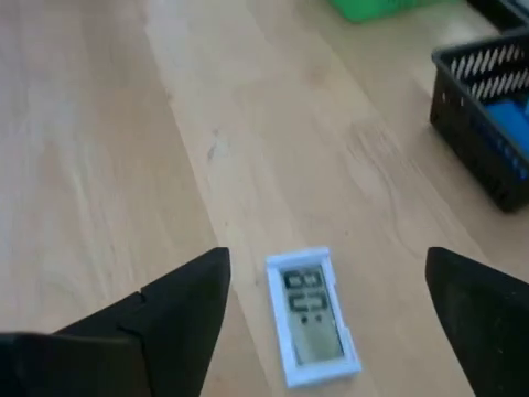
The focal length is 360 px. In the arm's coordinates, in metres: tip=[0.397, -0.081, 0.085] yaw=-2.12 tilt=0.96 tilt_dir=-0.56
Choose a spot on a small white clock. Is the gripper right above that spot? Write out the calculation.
Small white clock: pixel (311, 318)
Where the gripper would land: (312, 328)
Offset right in the picture ≈ 0.000 m
Offset up in the picture ≈ 0.005 m
Picture right, in the arm's axes = (cos(yaw), sin(yaw)) = (cos(-2.12), sin(-2.12)) = (-0.522, -0.853)
Picture up, in the arm's axes = (-sin(yaw), cos(yaw)) = (0.853, -0.522)
Move = offset right × picture right + offset up × picture up = 0.000 × (-0.522, -0.853) + 0.005 × (0.853, -0.522) = (0.004, -0.003) m
New position = tip + move = (0.397, -0.081) + (0.004, -0.003) = (0.401, -0.084) m
Length of the move = √(0.004² + (-0.003)²) = 0.005 m
Lined up (within 0.02 m)? 0.005 < 0.02, so yes
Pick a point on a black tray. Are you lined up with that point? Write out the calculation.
Black tray: pixel (489, 76)
Where the gripper would land: (312, 328)
Offset right in the picture ≈ 0.130 m
Offset up in the picture ≈ 0.167 m
Picture right, in the arm's axes = (cos(yaw), sin(yaw)) = (cos(-2.12), sin(-2.12)) = (-0.522, -0.853)
Picture up, in the arm's axes = (-sin(yaw), cos(yaw)) = (0.853, -0.522)
Move = offset right × picture right + offset up × picture up = 0.130 × (-0.522, -0.853) + 0.167 × (0.853, -0.522) = (0.075, -0.198) m
New position = tip + move = (0.397, -0.081) + (0.075, -0.198) = (0.472, -0.279) m
Length of the move = √(0.075² + (-0.198)²) = 0.212 m
Lined up (within 0.02 m)? 0.212 ≥ 0.02, so no
